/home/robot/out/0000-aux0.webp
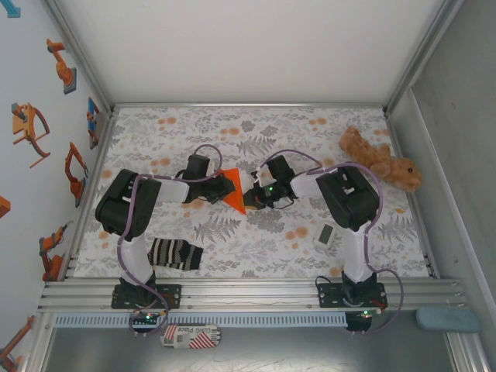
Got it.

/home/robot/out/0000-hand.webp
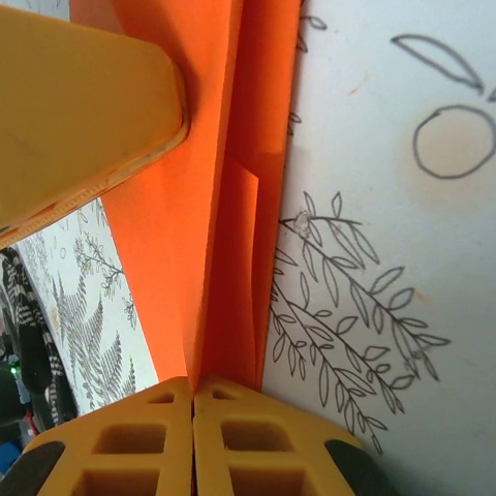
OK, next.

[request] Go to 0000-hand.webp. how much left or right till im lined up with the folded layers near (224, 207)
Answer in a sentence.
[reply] In the left-right direction, the folded layers near (224, 207) are displaced from the claw by 0.5 cm to the right.
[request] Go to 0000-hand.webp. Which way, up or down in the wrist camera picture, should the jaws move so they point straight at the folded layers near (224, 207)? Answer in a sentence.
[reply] Aiming the end effector at the folded layers near (224, 207) requires, in the camera image, a move up.
